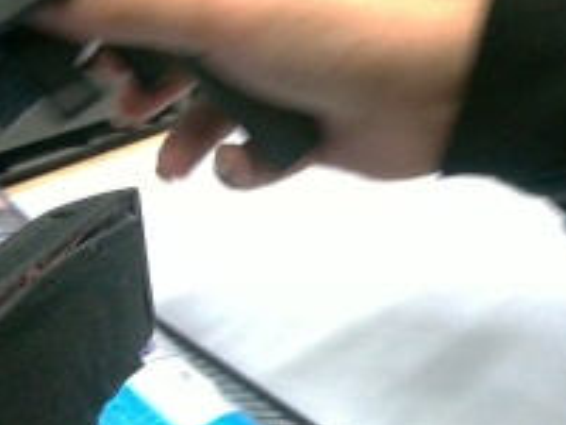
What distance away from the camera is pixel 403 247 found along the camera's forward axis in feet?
1.236

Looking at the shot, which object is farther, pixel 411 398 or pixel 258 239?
pixel 258 239

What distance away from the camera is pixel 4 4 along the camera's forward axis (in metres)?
0.180

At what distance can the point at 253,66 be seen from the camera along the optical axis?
0.184 meters

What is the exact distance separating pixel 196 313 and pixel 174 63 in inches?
6.69

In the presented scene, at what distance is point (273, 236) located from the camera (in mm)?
414

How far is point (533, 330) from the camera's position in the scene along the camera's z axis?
0.292m

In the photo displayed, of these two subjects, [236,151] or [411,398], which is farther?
[411,398]

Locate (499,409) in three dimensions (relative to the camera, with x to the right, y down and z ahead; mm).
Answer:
(93, 85, 254)

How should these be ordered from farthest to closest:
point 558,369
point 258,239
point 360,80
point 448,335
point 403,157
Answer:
point 258,239
point 448,335
point 558,369
point 403,157
point 360,80

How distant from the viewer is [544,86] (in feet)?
0.535

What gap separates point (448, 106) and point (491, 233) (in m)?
0.219

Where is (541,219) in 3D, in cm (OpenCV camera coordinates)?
(16.8, 0.5, 37.8)

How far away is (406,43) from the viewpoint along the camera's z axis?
171 millimetres

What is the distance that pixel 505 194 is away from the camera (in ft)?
1.362

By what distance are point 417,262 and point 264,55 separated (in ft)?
0.705

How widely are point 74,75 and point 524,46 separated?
14.6cm

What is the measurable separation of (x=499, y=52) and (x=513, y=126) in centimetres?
2.2

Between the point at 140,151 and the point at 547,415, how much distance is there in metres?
0.440

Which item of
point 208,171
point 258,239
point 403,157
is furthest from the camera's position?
point 208,171

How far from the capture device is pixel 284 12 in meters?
0.175

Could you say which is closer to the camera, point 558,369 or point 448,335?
point 558,369

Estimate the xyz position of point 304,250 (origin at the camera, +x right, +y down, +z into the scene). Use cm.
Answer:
(1.5, 2.4, 39.4)
